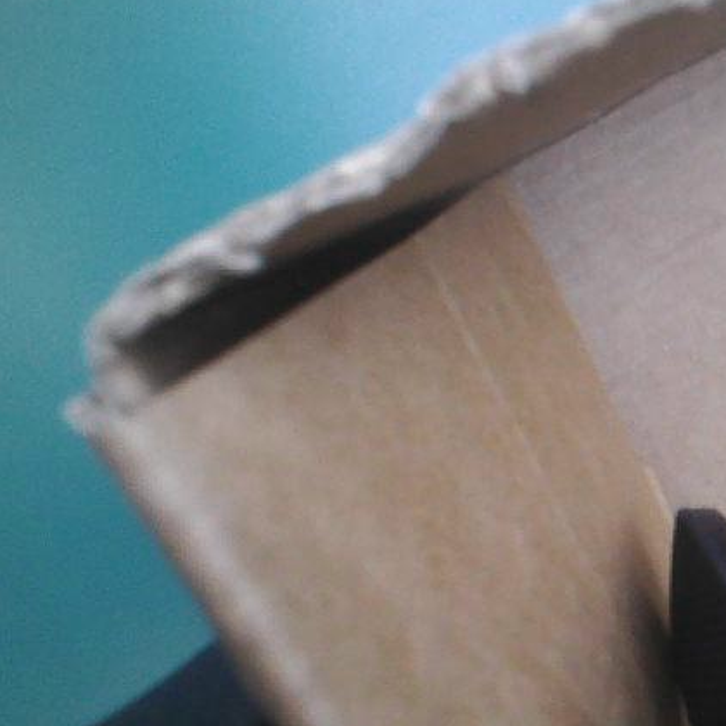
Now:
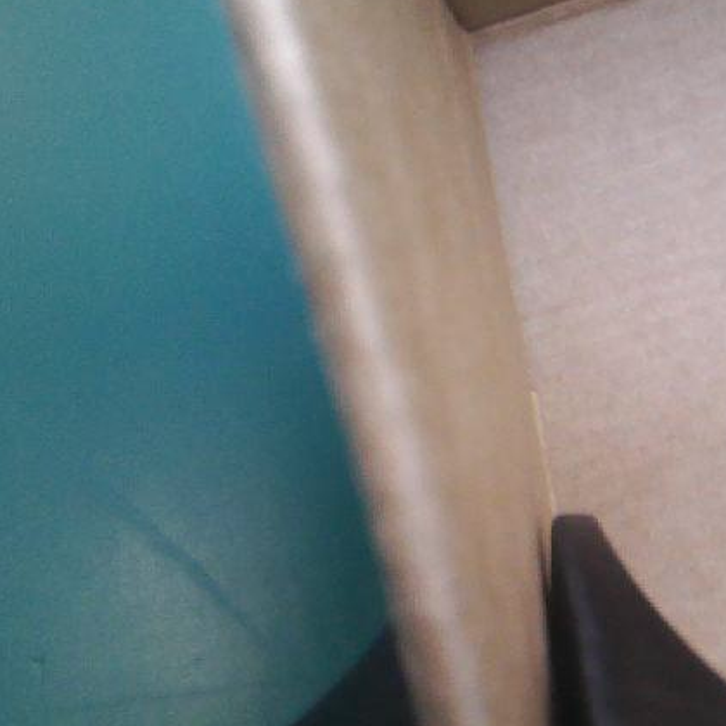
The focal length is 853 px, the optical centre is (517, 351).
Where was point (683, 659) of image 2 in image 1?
on the gripper
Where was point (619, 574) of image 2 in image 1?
on the gripper
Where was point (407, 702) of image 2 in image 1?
on the gripper
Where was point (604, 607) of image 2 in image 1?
on the gripper
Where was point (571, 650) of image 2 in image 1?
on the gripper
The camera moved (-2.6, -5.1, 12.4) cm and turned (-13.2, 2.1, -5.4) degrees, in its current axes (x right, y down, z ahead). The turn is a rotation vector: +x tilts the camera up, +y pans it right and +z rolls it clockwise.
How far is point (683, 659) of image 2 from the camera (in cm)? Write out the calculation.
Match in image 1: it moves with the camera, so can't triangulate
Depth ≈ 8.0 cm
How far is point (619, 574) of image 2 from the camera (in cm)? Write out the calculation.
Match in image 1: it moves with the camera, so can't triangulate
Depth ≈ 9.7 cm
